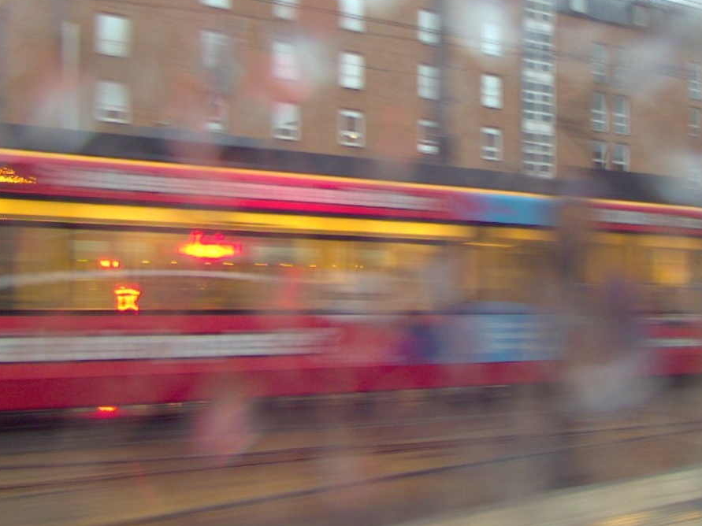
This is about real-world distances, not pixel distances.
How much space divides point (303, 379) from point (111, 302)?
2477 millimetres

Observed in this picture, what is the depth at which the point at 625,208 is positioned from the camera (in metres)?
12.1

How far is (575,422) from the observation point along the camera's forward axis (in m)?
11.4

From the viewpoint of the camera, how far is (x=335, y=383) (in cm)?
1000

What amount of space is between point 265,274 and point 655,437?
6862 mm

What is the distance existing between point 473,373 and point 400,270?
1808 millimetres

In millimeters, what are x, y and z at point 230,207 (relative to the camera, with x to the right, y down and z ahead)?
(-1448, -641, 9601)

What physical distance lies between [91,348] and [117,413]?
765mm

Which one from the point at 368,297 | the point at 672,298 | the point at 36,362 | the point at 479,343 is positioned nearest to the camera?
the point at 36,362

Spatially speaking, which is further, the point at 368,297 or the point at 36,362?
the point at 368,297

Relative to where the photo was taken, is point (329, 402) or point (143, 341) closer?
point (143, 341)

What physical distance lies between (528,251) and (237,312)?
4.44m

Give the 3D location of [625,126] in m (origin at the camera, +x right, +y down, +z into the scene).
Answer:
(16.53, -7.90, 45.73)

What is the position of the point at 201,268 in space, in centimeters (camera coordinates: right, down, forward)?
(-175, 7, 931)

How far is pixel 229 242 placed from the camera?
31.4ft

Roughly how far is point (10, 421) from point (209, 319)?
7.69ft

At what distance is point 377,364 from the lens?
1023cm

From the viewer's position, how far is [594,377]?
1227 cm

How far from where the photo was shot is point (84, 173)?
8.94 m

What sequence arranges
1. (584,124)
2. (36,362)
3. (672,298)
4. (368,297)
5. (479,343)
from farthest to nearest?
(584,124) > (672,298) > (479,343) > (368,297) > (36,362)

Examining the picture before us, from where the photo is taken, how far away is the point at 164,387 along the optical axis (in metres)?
9.14

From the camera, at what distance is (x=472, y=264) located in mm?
10893

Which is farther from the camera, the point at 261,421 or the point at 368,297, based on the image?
the point at 368,297
